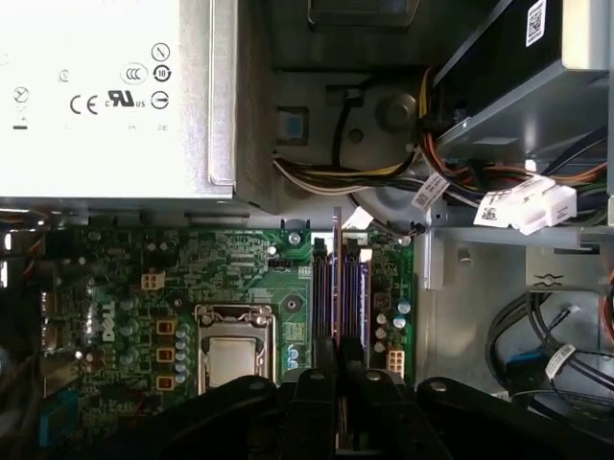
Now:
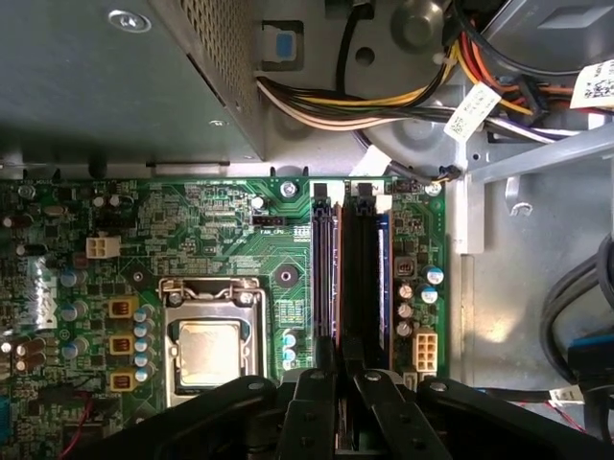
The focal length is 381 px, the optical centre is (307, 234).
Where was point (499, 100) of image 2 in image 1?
[450, 183]
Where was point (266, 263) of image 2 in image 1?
[276, 294]
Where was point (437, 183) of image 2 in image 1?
[408, 237]
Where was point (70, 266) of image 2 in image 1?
[127, 294]
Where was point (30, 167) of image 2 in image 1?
[93, 214]
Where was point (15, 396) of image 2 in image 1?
[81, 392]
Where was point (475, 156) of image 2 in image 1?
[437, 216]
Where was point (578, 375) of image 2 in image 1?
[511, 383]
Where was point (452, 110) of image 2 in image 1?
[420, 184]
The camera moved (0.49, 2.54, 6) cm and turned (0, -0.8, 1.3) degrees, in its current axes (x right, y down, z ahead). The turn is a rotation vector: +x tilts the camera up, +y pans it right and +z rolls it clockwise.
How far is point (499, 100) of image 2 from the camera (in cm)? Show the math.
Same point in image 1: (450, 183)
Lens distortion: small
Corrected for the turn = (450, 183) rotated by (0, 0.8, -1.3) degrees = (455, 179)
Parallax in y = 179 − 100 = 79 px
Pixels from centre = 179 − 234 = -55 px
Depth = (focal length × move down − pixels from centre × move ahead) / parallax = (381 × 2.54 − (-55) × 6) / 79 = (967.74 − (-330)) / 79 = 1297.74 / 79 = 16.4 cm
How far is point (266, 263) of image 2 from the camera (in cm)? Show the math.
Same point in image 1: (276, 294)
Lens distortion: small
Corrected for the turn = (276, 294) rotated by (0, 0.8, -1.3) degrees = (283, 295)
Parallax in y = 295 − 263 = 32 px
Pixels from centre = 295 − 234 = 61 px
Depth = (focal length × move down − pixels from centre × move ahead) / parallax = (381 × 2.54 − 61 × 6) / 32 = (967.74 − 366) / 32 = 601.74 / 32 = 18.8 cm
